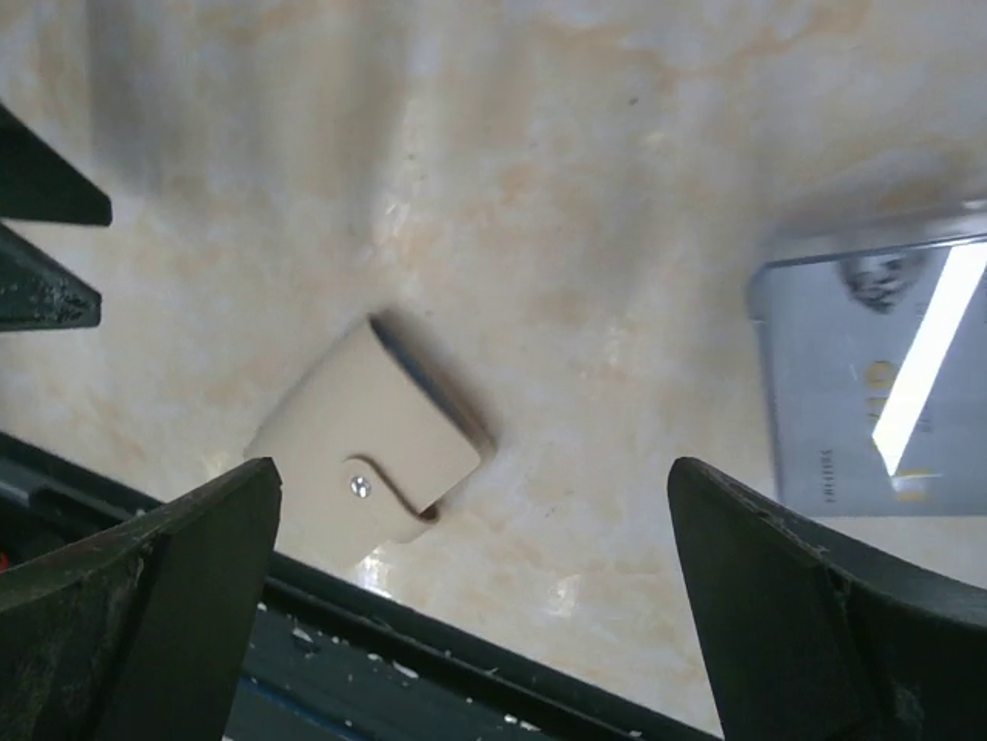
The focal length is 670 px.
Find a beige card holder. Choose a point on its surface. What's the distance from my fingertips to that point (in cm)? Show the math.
Where the fingertips would meet: pixel (473, 467), depth: about 14.9 cm
Beige card holder: pixel (369, 448), depth: about 28.1 cm
Forward = object depth - fingertip depth = 28.1 - 14.9 = 13.2 cm
Right of the fingertips: about -4.7 cm
Down from the fingertips: about 1.0 cm
Straight-line distance = sqrt(forward^2 + right^2 + down^2) = sqrt(13.2^2 + (-4.7)^2 + 1.0^2) = 14.0 cm
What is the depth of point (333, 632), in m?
0.36
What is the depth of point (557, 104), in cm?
22.7
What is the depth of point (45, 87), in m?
0.31
